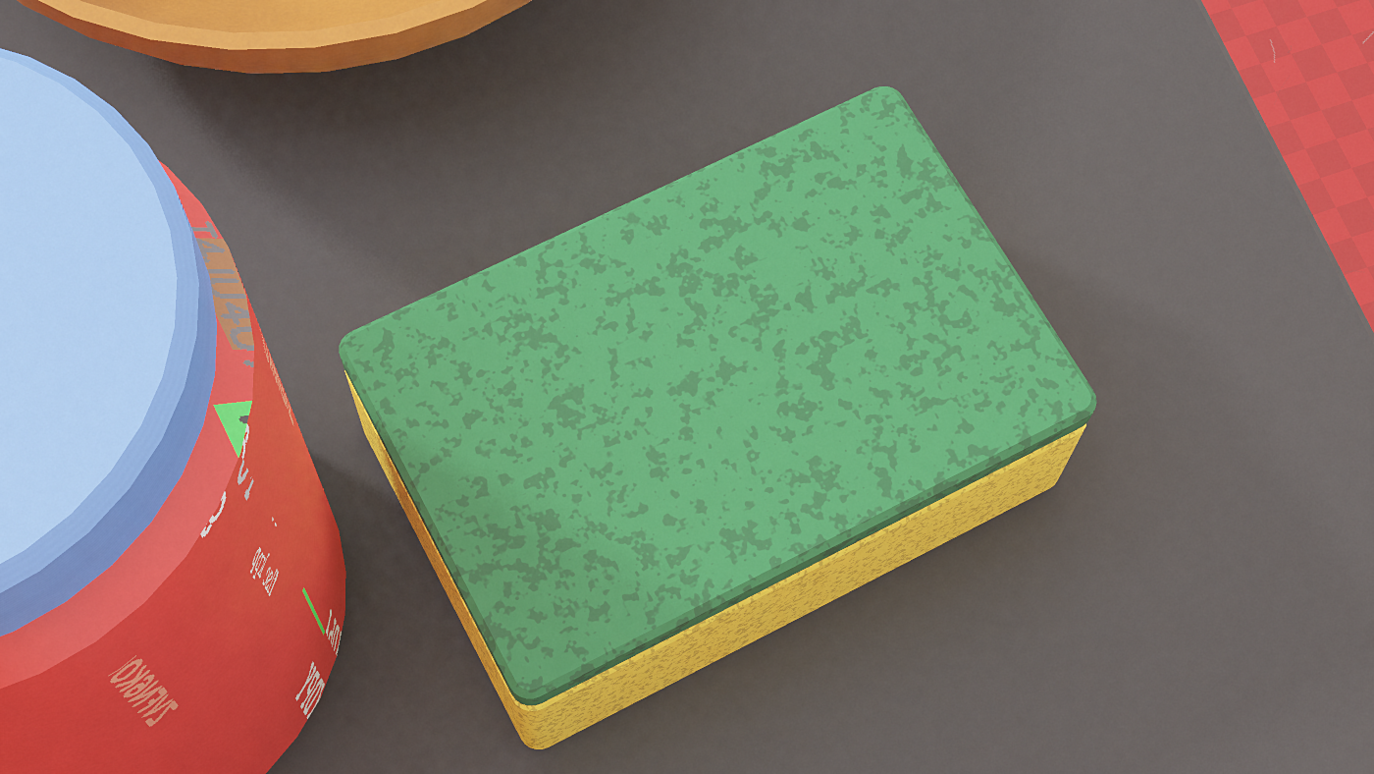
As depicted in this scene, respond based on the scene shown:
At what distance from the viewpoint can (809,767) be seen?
33.1 centimetres

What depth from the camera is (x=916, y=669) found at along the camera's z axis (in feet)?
1.105

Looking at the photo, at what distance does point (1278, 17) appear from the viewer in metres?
1.334

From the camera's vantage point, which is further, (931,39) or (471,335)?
(931,39)

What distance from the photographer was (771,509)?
0.311m

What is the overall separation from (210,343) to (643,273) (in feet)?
0.310

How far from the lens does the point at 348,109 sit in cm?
37.2

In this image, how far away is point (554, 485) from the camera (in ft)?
1.021

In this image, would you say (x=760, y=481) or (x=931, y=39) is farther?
(x=931, y=39)

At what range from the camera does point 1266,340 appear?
1.179ft

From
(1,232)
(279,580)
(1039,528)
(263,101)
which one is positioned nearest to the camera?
(1,232)

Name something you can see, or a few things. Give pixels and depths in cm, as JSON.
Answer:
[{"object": "sponge", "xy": [713, 411], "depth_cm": 31.6}]

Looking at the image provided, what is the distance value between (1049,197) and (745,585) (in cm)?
10.1

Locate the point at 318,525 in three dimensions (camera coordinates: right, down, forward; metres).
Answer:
(-0.052, 0.019, 0.305)

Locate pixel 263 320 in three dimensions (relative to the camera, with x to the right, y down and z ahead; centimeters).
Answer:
(-6.9, -1.1, 35.7)

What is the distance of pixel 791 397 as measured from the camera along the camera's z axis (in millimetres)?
317

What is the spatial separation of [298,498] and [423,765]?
61mm

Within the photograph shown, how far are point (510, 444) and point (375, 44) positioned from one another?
0.068m
